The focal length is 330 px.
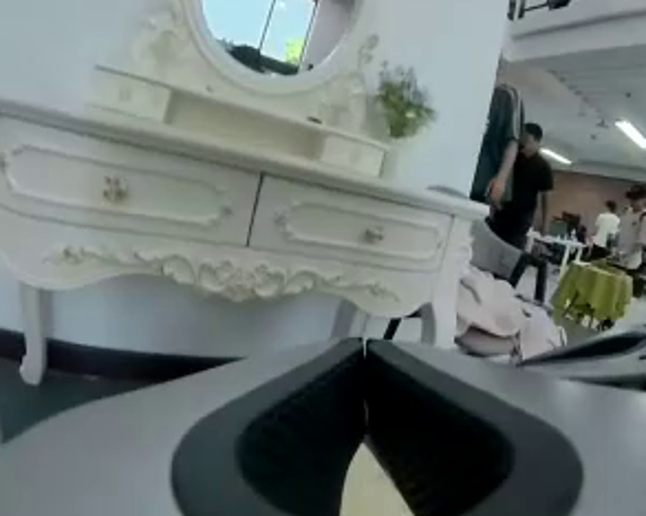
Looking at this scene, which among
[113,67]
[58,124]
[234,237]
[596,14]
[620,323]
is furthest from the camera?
[620,323]

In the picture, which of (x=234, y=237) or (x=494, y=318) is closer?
(x=234, y=237)

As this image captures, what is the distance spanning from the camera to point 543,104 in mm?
2934

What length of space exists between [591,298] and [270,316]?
8.189 feet

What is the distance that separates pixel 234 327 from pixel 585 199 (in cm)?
468.5

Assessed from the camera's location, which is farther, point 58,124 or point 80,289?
point 80,289

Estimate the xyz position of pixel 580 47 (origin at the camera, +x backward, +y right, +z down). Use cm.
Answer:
(-174.5, 196.2, -150.9)

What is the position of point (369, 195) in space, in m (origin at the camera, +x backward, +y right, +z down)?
(-0.550, 0.077, -0.104)

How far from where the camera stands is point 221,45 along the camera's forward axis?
68.3cm

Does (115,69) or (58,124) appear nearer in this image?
(58,124)

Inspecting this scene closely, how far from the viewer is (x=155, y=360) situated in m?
0.955

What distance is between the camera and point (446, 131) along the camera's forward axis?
1.014m

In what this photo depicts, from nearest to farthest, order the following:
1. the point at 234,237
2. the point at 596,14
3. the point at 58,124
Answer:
the point at 58,124
the point at 234,237
the point at 596,14

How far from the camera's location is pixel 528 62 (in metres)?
2.224

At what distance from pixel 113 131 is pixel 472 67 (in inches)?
44.20

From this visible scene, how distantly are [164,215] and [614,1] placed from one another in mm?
2978

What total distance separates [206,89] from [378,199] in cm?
49.4

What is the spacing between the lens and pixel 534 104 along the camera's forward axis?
2992 mm

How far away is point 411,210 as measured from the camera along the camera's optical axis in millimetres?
583

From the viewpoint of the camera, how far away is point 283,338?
1114 millimetres

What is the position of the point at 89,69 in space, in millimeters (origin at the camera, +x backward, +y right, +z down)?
(-583, -528, -381)

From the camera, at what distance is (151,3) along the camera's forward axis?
1.888 ft

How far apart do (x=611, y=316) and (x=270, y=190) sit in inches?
113.80
